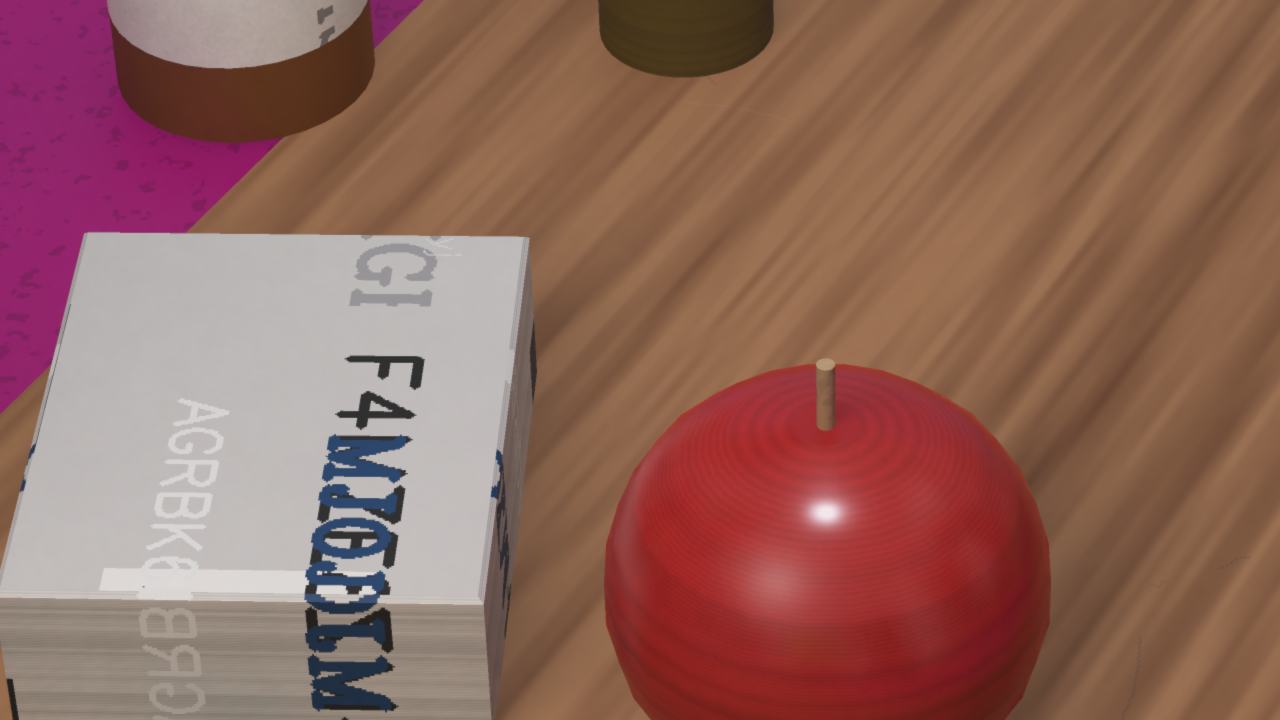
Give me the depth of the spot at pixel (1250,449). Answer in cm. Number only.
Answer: 68.9
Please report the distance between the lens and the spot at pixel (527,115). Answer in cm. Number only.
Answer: 76.1
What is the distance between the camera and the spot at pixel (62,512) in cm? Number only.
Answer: 64.4
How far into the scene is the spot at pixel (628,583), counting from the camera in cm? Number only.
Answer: 61.2
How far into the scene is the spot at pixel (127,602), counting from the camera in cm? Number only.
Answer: 63.0
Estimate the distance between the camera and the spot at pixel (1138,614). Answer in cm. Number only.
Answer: 66.1
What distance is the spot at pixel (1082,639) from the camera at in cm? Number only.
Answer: 65.7
